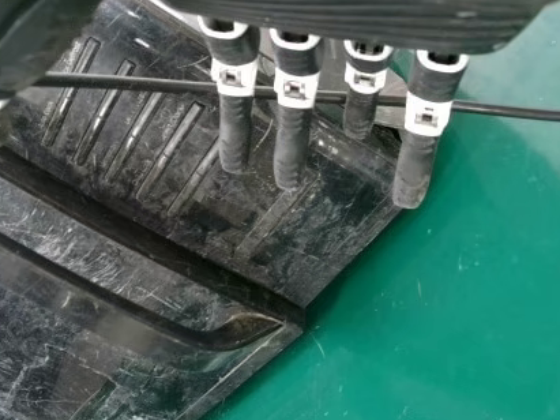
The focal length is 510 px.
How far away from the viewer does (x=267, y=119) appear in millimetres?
220

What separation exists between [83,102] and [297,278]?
0.464 feet

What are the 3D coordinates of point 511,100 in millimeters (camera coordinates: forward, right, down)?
(225, 111, -52)

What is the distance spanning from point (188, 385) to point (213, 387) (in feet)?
0.050

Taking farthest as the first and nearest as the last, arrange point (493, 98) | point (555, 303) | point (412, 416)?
point (493, 98)
point (412, 416)
point (555, 303)

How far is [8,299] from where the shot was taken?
26.4 centimetres

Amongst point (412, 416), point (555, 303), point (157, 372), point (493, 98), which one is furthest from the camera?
point (157, 372)

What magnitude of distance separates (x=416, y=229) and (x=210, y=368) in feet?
0.480

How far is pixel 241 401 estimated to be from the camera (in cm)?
33.1

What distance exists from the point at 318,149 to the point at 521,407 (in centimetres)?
13.6

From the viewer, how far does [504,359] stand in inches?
6.54

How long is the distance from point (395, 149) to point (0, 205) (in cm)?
19.4

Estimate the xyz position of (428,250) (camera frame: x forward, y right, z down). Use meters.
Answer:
(0.233, 0.070, 0.020)

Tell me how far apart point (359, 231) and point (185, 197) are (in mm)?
87

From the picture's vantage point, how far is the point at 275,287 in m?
0.280

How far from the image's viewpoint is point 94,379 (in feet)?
1.007

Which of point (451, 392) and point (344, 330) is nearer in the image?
point (451, 392)

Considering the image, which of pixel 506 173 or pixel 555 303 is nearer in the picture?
pixel 555 303

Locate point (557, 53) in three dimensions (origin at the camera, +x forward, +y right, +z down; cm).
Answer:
(20.7, 12.9, -7.2)

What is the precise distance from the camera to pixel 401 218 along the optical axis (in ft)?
0.866

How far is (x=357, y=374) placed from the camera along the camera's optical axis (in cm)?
23.8

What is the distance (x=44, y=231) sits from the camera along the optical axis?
9.45 inches
